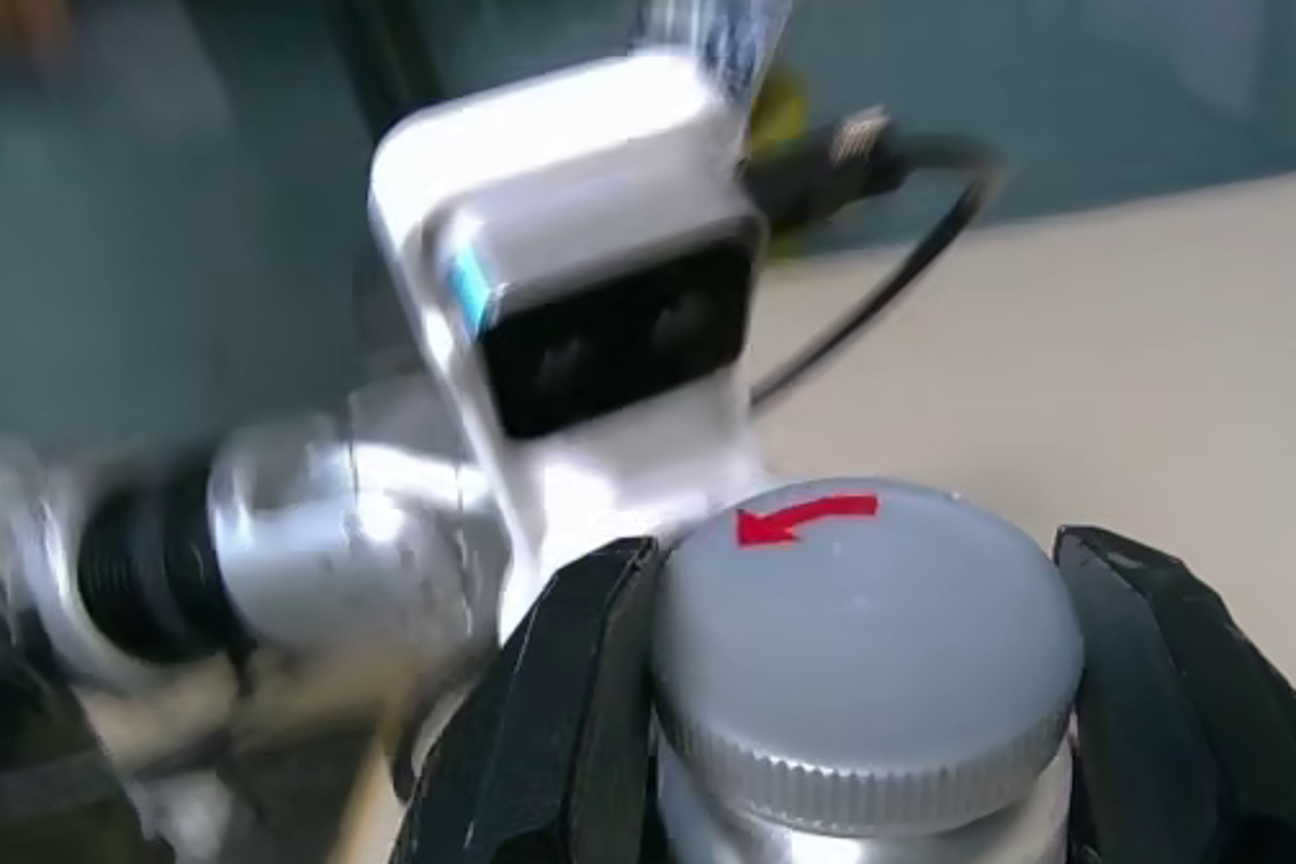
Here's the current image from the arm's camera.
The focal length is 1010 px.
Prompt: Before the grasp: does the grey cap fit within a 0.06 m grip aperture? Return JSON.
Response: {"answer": true}

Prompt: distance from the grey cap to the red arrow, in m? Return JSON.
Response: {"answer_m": 0.024}

